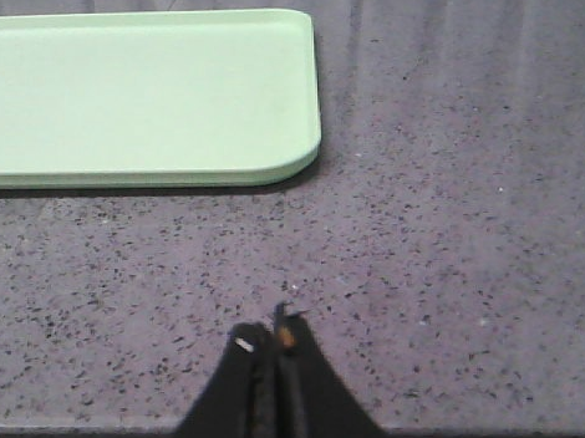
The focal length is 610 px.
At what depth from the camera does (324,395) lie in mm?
86

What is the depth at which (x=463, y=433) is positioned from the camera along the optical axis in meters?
0.178

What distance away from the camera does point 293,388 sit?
0.289 ft

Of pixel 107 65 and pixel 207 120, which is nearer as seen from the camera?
pixel 207 120

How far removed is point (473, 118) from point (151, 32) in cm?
27.3

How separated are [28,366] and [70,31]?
0.365m

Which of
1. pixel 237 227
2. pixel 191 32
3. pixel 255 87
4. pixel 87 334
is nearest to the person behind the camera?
pixel 87 334

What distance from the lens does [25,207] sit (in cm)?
27.7

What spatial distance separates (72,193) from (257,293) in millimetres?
117

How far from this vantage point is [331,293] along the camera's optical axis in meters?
0.226

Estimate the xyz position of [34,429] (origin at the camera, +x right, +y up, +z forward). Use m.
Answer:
(-0.075, -0.061, 0.177)

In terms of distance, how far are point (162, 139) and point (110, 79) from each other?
0.105 m

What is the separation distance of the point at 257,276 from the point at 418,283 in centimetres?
6.0

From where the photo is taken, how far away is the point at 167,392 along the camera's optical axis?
7.41 inches

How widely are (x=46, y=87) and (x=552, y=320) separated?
327 millimetres

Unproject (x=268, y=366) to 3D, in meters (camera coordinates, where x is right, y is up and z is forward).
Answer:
(-0.004, -0.023, 0.095)

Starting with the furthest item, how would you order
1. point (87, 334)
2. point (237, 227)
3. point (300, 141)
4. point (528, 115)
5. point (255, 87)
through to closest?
point (255, 87), point (528, 115), point (300, 141), point (237, 227), point (87, 334)

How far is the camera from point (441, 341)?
0.205m

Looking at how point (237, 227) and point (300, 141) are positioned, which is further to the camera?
point (300, 141)

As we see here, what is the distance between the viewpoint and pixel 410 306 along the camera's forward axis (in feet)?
0.718

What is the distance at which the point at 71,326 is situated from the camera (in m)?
0.212

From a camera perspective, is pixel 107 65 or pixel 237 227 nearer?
pixel 237 227

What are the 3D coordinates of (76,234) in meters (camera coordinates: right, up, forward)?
(-0.092, -0.007, 0.259)
